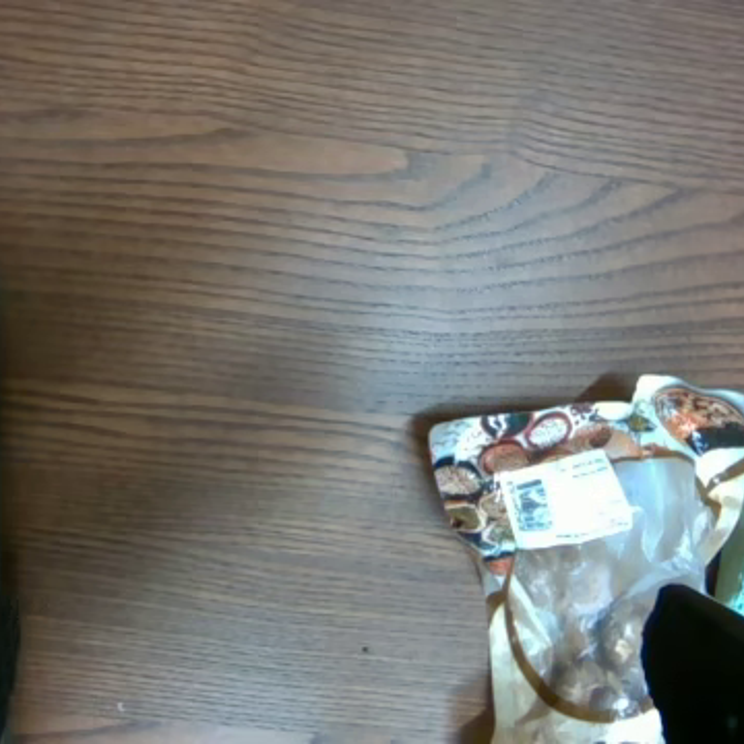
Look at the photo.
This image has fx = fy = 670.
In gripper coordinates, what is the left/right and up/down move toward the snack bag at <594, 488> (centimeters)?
It's 11.5 centimeters to the right and 9.8 centimeters down.
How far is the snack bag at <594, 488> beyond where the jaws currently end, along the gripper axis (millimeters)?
166 millimeters from the fingertips.
